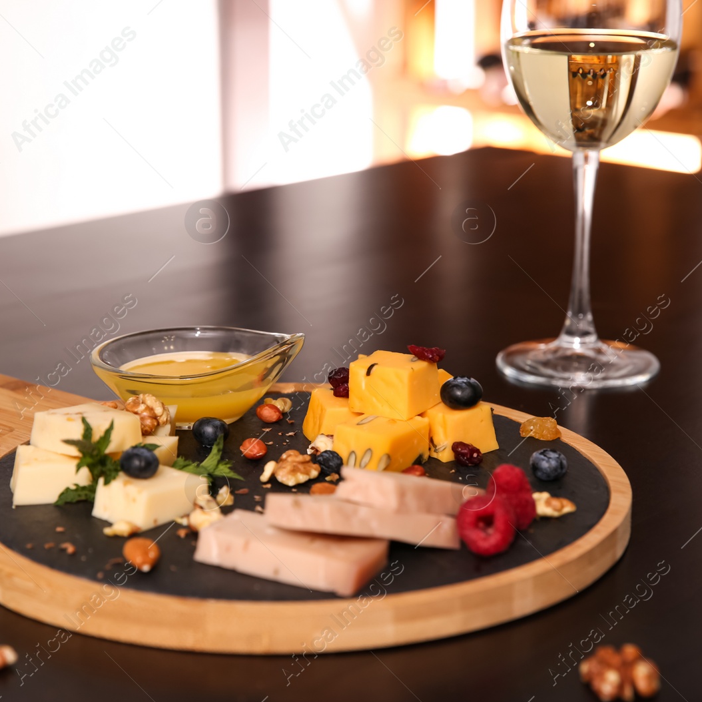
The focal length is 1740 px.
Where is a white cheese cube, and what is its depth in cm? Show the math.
Location: (148, 497)
Edge pixels: (92, 507), (206, 488)
Span in pixels = √((206 - 92)² + (507 - 488)²) = 116 px
Physical span ≈ 4.0 cm
Depth = focal length · physical span / span in pixels = 1740 · 4.0 / 116 = 60.0 cm
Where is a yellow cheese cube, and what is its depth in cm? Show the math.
Location: (382, 442)
Edge pixels: (333, 444), (428, 440)
Span in pixels = √((428 - 333)² + (444 - 440)²) = 95 px
Physical span ≈ 3.5 cm
Depth = focal length · physical span / span in pixels = 1740 · 3.5 / 95 = 64.1 cm
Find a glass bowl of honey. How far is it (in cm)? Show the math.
Location: (196, 367)
Edge pixels: (92, 367), (286, 367)
Span in pixels = 286 - 92 = 194 px
Physical span ≈ 8.0 cm
Depth = focal length · physical span / span in pixels = 1740 · 8.0 / 194 = 71.8 cm
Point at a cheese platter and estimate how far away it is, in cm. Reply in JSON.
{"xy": [271, 515], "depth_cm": 56.7}
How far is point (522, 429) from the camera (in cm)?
69.3
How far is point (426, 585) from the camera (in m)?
0.558
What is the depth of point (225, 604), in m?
0.543
